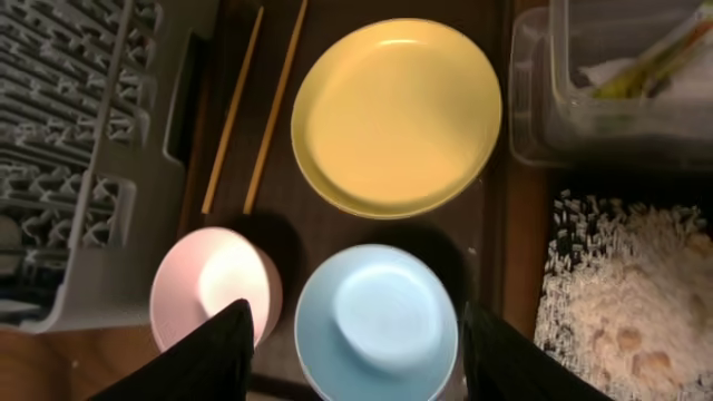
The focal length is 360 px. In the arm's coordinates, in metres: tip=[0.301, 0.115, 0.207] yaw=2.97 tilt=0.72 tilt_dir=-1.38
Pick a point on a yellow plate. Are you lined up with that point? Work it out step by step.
Yellow plate: pixel (397, 113)
Going straight down, the gripper lands at: (431, 302)
Gap right in the image ≈ -0.025 m
Gap up in the image ≈ 0.168 m
Image right, in the arm's axes = (cos(yaw), sin(yaw)) = (cos(2.97), sin(2.97)) = (-0.985, 0.171)
Image up, in the arm's axes = (-sin(yaw), cos(yaw)) = (-0.171, -0.985)
Move = gap right * image right + gap up * image up = -0.025 * (-0.985, 0.171) + 0.168 * (-0.171, -0.985) = (-0.004, -0.170) m
Goal = tip + move = (0.301, 0.115) + (-0.004, -0.170) = (0.297, -0.055) m
Distance to move = sqrt((-0.004)^2 + (-0.170)^2) = 0.170 m
Lined up (within 0.02 m)? 0.170 >= 0.02, so no
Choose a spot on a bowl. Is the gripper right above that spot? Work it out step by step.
Bowl: pixel (216, 271)
Going straight down, the gripper lands at: (431, 302)
Gap right in the image ≈ -0.203 m
Gap up in the image ≈ 0.025 m
Image right, in the arm's axes = (cos(yaw), sin(yaw)) = (cos(2.97), sin(2.97)) = (-0.985, 0.171)
Image up, in the arm's axes = (-sin(yaw), cos(yaw)) = (-0.171, -0.985)
Move = gap right * image right + gap up * image up = -0.203 * (-0.985, 0.171) + 0.025 * (-0.171, -0.985) = (0.196, -0.059) m
Goal = tip + move = (0.301, 0.115) + (0.196, -0.059) = (0.497, 0.056) m
Distance to move = sqrt(0.196^2 + (-0.059)^2) = 0.205 m
Lined up (within 0.02 m)? 0.205 >= 0.02, so no
